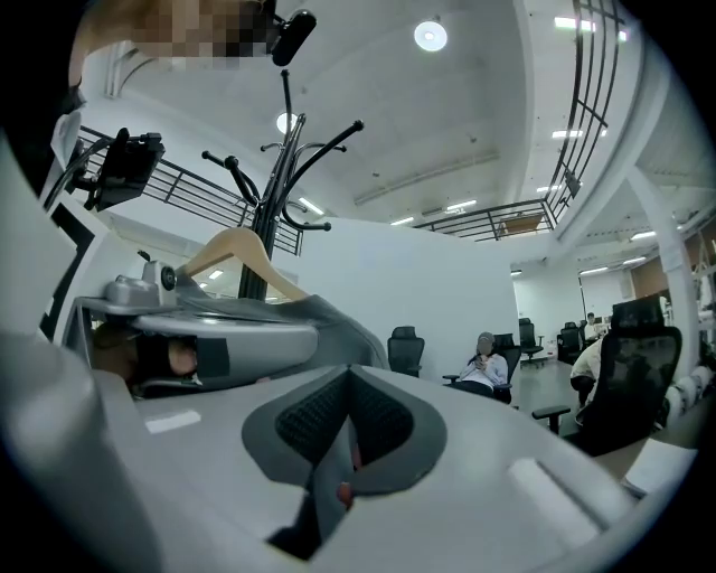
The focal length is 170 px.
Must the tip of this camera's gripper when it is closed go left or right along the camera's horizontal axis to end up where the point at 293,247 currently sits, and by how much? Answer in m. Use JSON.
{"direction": "left", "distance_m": 1.552}

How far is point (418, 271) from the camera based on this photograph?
90.96 inches

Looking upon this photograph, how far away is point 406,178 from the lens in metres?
4.864

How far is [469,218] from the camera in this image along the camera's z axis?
3531 millimetres

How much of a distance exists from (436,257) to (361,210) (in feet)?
16.359

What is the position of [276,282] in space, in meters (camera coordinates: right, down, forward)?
(-0.107, -0.002, 0.216)

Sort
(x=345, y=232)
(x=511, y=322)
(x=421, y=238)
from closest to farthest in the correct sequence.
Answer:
(x=511, y=322), (x=421, y=238), (x=345, y=232)

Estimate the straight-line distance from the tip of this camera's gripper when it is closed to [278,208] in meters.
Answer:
0.329

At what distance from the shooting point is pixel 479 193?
4710 mm

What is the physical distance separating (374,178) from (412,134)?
6.000 ft

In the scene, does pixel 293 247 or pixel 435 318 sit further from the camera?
pixel 293 247

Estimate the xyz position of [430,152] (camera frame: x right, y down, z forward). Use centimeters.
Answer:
(208.2, -370.6, 385.2)

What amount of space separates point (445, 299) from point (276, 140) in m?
5.082

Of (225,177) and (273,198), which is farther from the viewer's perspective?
(225,177)

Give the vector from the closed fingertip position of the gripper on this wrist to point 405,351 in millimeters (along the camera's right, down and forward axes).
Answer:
(615, 790, 1862)

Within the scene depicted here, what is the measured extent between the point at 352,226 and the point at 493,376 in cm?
313.5

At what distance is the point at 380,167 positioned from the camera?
455.3 centimetres

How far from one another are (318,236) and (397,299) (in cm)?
239.6

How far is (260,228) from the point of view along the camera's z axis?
11.74 inches

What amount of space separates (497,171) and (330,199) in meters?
5.641

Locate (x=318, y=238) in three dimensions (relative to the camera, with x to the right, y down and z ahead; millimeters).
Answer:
(-867, -1025, 3732)

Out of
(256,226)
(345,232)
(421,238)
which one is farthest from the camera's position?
(345,232)

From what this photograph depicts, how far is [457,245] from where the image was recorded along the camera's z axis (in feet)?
6.942

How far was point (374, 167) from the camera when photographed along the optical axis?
4580 millimetres

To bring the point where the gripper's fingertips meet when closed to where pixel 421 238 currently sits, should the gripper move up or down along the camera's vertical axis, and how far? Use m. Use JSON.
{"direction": "up", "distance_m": 0.729}

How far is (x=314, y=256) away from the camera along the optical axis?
11.886ft

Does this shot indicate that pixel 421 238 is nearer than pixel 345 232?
Yes
